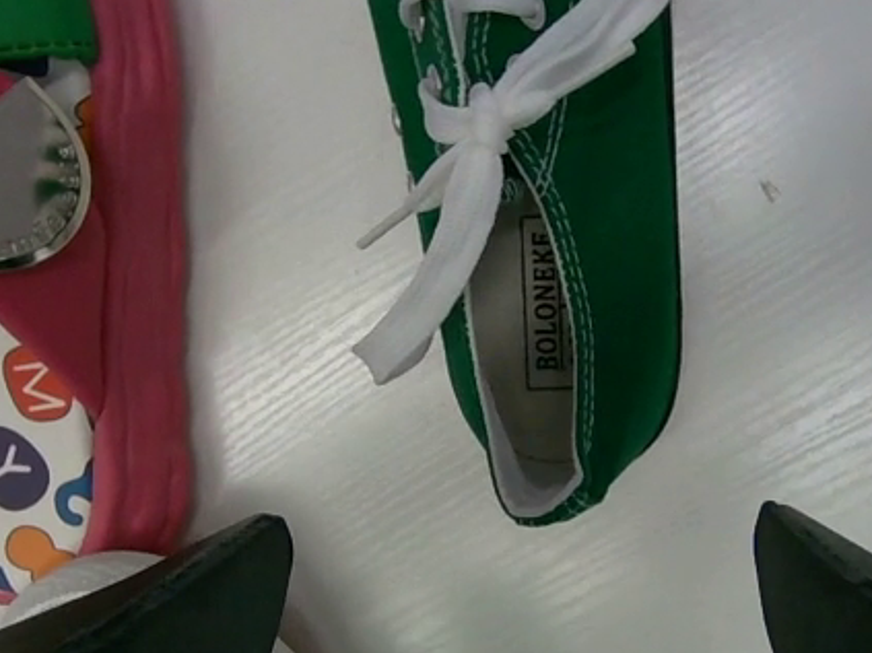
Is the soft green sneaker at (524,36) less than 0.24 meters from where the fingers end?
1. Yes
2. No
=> 1
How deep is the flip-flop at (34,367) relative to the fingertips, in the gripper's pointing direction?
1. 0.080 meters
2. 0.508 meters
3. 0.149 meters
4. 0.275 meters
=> 1
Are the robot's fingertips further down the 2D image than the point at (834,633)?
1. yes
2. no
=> 2
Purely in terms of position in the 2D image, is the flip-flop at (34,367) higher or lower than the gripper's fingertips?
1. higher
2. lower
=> 1
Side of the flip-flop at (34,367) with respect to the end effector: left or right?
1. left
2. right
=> 1
